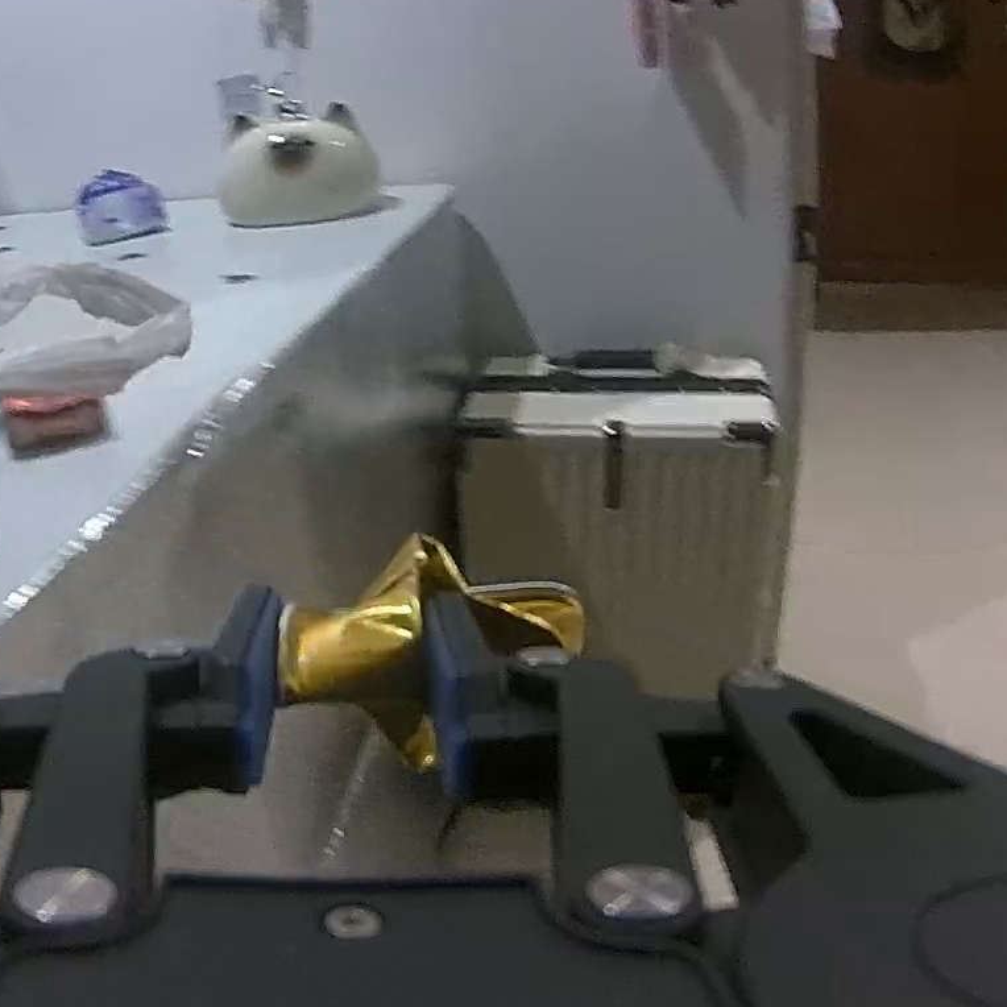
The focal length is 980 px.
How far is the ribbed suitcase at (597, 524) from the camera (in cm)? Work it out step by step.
Physical size ≈ 33.7 cm
Edges: (461, 524), (771, 524)
Apparent size = 771 − 461 = 310 px
Depth = focal length × physical size / apparent size = 980 × 33.7 / 310 = 106.5 cm
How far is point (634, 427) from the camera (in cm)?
97.8
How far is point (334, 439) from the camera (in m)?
0.718
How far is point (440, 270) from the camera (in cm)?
106.3
